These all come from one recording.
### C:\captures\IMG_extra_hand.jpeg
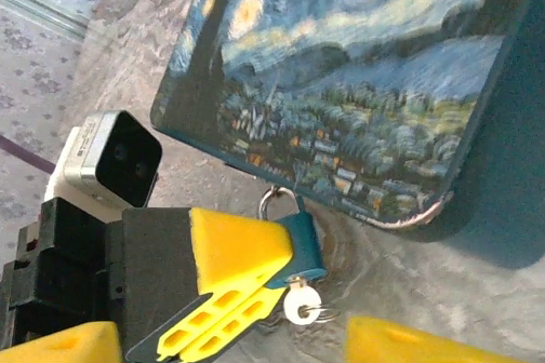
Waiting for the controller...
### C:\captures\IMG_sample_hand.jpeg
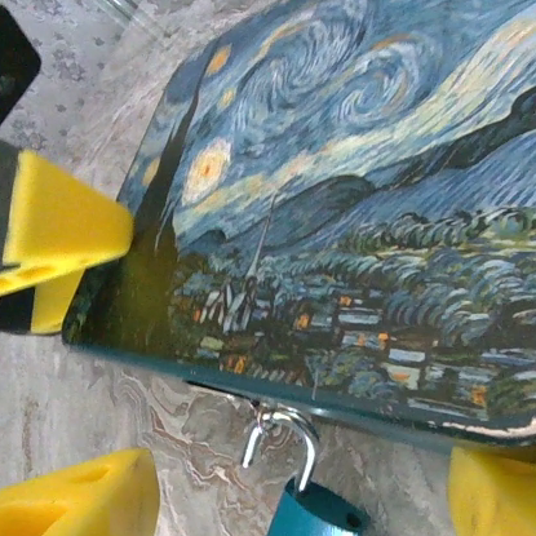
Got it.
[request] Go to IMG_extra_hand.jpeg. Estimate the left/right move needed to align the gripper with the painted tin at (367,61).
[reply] right by 1.5 in
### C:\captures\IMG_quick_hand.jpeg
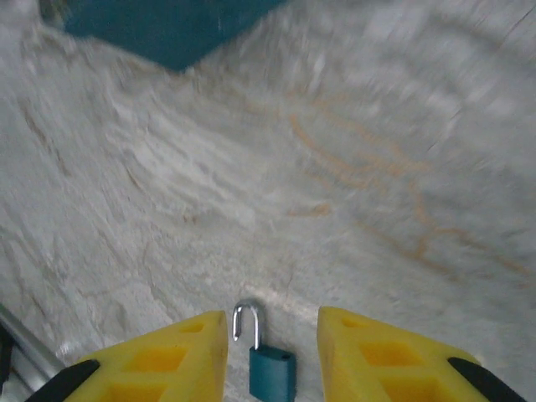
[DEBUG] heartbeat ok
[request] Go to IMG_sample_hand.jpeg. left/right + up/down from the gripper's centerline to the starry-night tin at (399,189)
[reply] right by 0.7 in, up by 1.9 in
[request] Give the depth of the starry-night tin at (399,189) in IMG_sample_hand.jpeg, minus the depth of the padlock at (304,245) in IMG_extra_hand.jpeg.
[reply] -2.7 in
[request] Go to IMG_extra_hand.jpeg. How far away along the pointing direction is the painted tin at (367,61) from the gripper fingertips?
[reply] 2.0 in
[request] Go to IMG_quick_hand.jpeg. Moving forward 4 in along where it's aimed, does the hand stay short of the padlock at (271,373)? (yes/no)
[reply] no
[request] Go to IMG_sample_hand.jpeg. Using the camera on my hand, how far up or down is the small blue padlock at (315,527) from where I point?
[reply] down by 1.9 in
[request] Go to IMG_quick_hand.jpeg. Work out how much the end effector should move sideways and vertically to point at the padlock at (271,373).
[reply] left by 0.0 in, down by 3.0 in
